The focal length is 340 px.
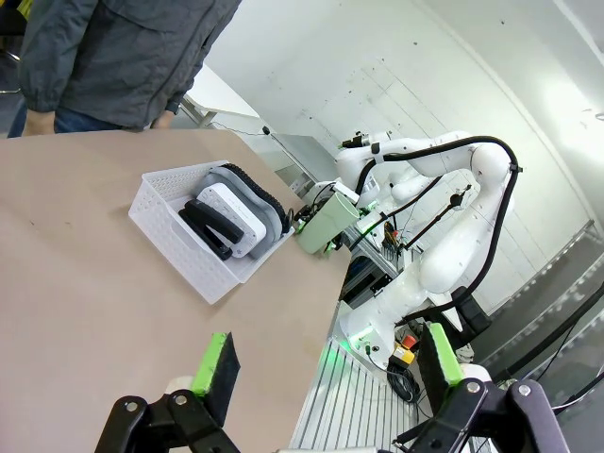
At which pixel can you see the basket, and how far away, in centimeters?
(180, 237), 46.1 centimeters

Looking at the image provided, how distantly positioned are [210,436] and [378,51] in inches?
146.51

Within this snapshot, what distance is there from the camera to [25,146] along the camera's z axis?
37.5cm

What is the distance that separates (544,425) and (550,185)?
3913mm

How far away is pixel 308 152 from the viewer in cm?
243.9

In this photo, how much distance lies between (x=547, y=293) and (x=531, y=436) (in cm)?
365.1

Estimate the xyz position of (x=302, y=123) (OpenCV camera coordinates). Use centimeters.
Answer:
(-6.9, -129.1, 348.2)

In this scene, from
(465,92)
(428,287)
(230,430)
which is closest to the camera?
(230,430)

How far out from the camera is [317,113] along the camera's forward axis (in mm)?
3421

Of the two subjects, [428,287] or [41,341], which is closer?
[41,341]

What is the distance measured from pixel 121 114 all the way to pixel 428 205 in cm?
297.7

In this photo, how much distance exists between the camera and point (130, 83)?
0.553 m

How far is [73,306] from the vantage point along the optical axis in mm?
310

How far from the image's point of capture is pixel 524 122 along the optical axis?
2.894m

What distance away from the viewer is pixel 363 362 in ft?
2.986

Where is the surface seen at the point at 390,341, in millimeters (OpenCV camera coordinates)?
(238, 285, 952)

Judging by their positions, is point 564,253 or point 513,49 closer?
point 513,49

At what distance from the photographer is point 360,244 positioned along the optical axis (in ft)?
6.598
